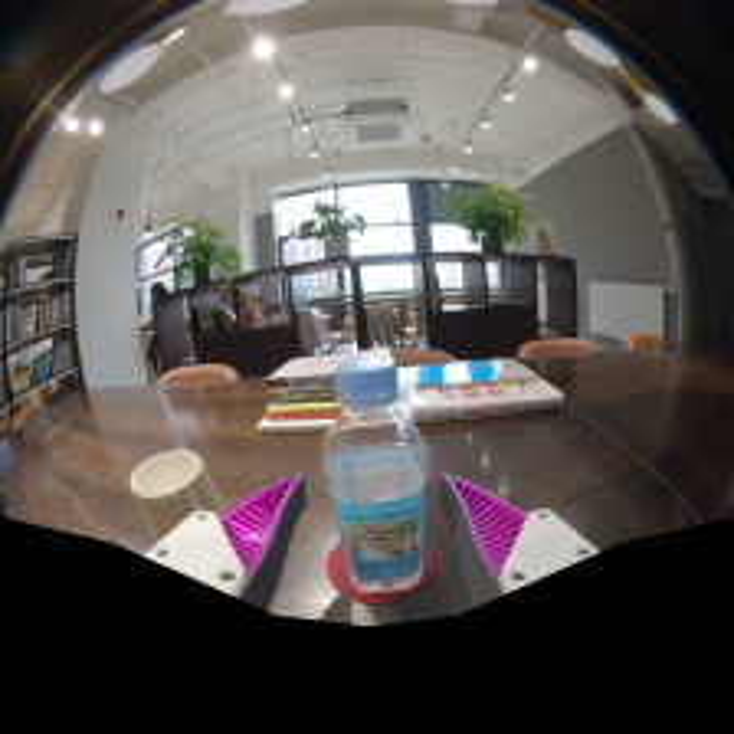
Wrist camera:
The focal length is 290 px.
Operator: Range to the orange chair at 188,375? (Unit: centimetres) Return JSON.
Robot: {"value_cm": 91.3}
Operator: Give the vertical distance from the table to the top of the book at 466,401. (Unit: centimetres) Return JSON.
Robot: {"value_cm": 3.0}
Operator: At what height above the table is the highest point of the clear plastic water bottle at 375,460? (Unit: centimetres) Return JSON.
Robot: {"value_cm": 17.4}
